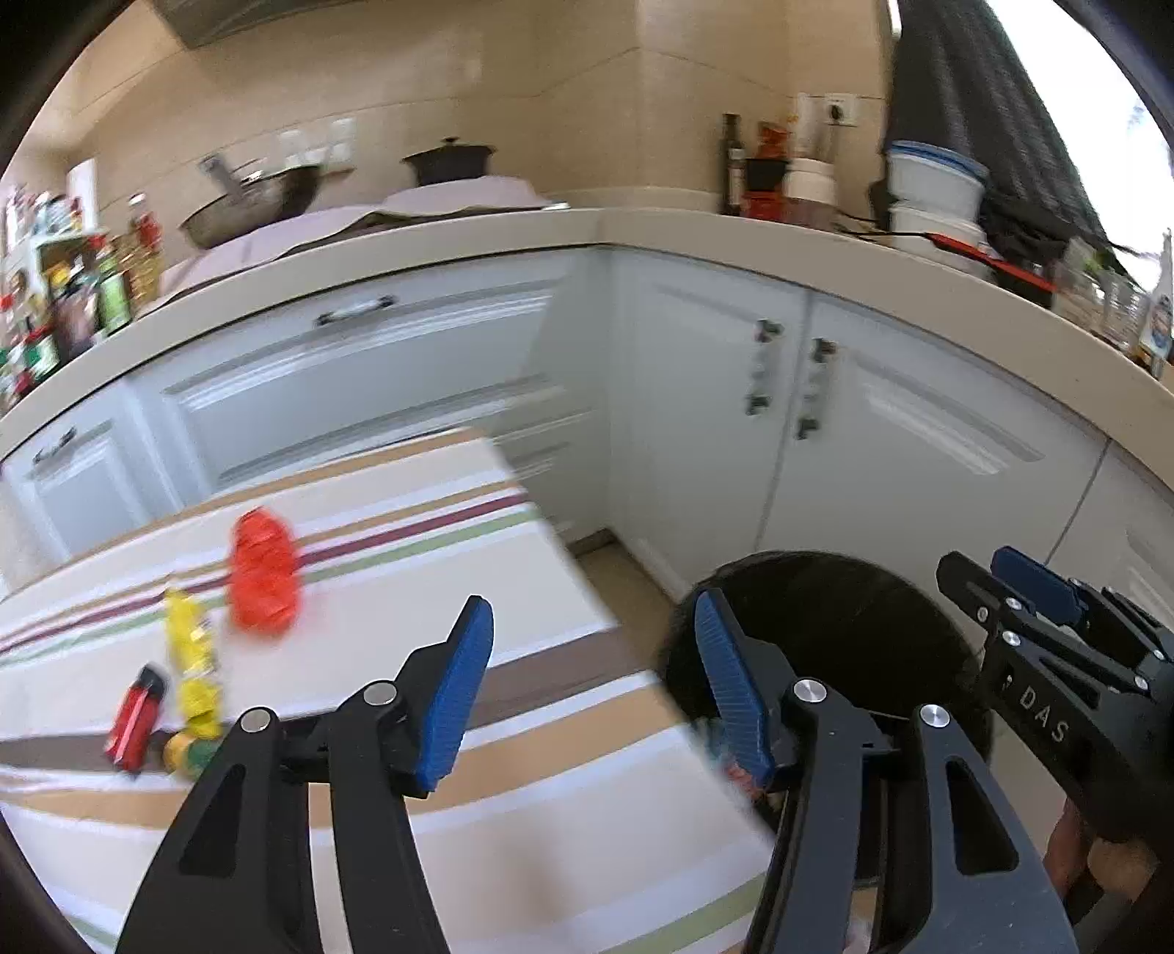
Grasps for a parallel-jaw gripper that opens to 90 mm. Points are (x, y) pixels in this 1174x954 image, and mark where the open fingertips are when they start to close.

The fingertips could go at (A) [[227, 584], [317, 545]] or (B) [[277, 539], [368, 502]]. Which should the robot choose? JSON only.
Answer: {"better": "A", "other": "finger_hits_object"}

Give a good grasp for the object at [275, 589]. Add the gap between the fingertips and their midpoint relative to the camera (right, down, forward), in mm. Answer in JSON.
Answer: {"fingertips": [[218, 612], [316, 543]], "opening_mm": 81, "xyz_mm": [-198, 51, 216]}

